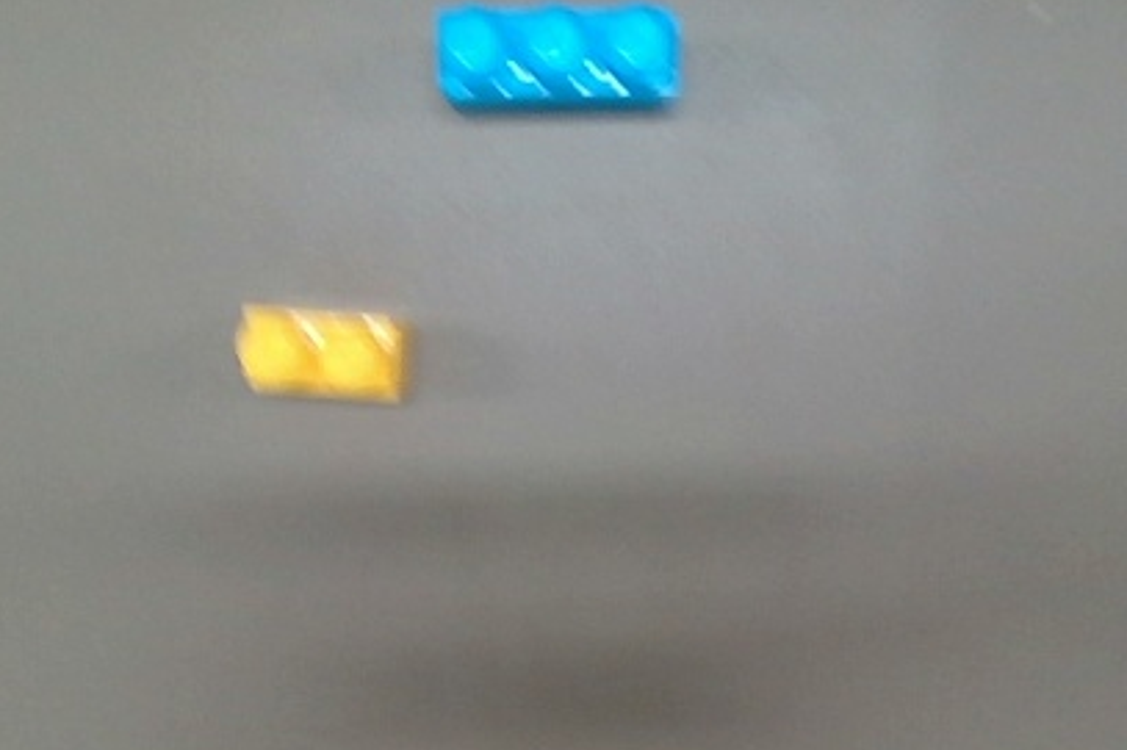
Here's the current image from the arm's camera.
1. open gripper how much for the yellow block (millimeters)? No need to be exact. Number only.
36
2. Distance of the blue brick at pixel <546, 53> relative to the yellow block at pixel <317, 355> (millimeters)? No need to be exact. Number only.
150
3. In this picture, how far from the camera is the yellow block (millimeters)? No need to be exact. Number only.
441
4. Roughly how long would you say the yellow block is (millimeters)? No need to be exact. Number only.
68
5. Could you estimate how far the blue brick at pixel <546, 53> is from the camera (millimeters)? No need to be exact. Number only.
408
